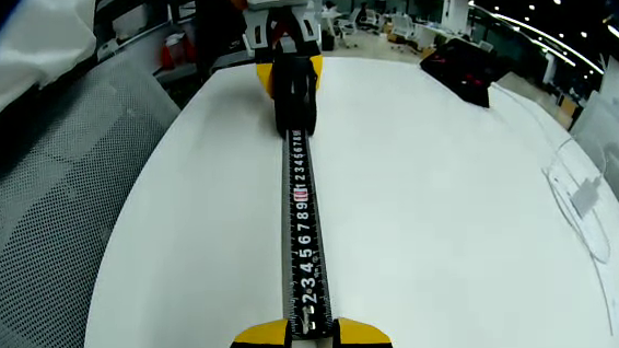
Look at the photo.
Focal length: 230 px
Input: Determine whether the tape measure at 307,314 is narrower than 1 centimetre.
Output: No.
